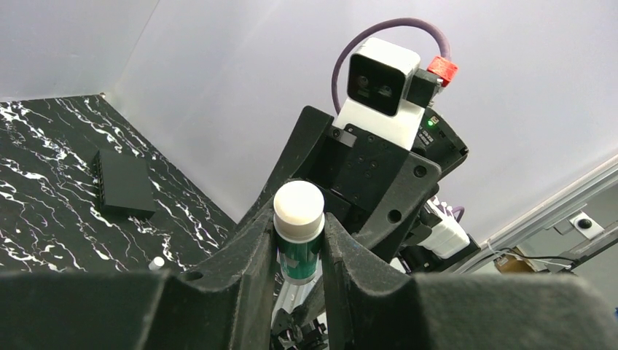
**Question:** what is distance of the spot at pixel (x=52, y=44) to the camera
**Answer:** 62.3 cm

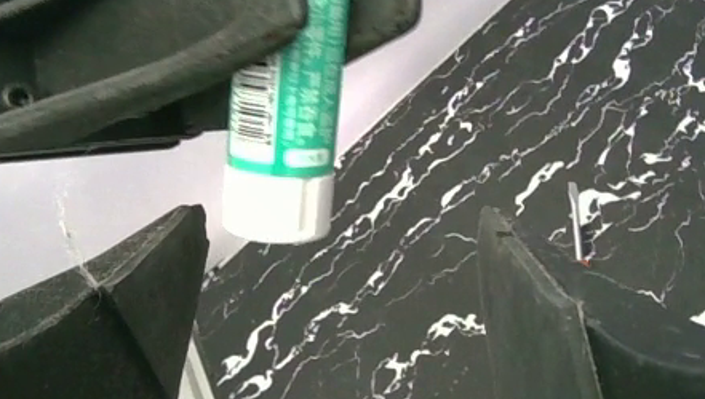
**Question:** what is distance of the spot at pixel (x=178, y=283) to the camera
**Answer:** 12.6 cm

